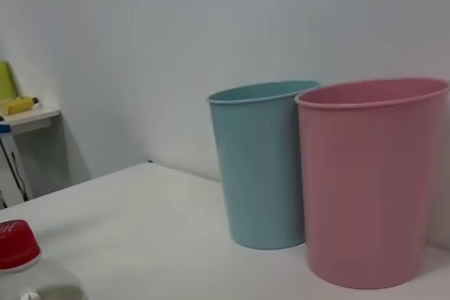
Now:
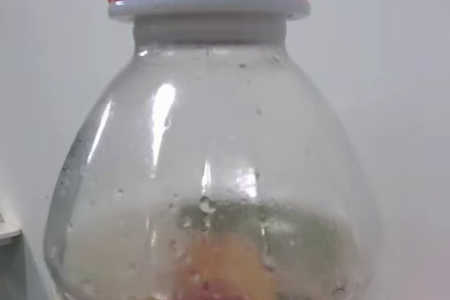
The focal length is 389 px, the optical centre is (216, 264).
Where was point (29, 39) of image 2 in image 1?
out of view
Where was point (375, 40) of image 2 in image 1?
out of view
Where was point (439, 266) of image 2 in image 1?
[419, 35]
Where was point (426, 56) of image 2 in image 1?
out of view
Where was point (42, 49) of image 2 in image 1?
out of view
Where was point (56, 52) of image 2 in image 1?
out of view
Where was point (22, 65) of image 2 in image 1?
out of view
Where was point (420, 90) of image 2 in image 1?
out of view
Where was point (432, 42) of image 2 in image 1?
out of view
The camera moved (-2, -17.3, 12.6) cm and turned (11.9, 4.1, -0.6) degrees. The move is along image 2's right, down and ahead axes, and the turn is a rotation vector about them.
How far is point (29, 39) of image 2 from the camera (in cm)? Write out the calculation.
Match in image 1: out of view, so can't triangulate
Estimated depth ≈ 101.8 cm
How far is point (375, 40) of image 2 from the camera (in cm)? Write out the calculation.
Match in image 1: out of view, so can't triangulate
Estimated depth ≈ 38.1 cm
